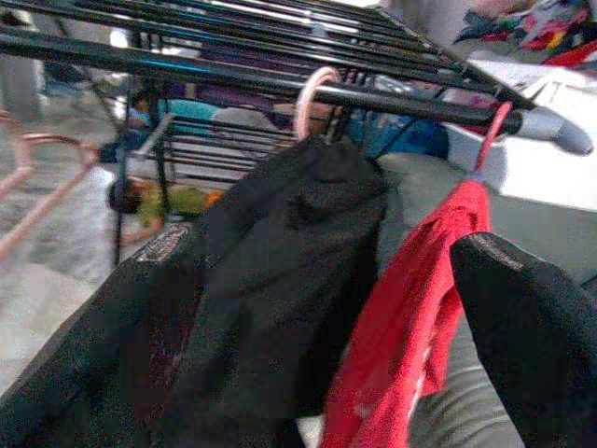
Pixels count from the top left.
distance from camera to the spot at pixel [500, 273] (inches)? 3.1 in.
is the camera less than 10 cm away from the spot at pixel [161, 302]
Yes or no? yes
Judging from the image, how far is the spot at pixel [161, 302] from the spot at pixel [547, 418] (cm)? Straight line: 7.3 cm.
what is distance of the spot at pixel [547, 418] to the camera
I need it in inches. About 2.7 in from the camera.
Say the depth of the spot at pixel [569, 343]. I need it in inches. It's 2.4 in away.
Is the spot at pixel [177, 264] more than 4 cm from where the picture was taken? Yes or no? yes
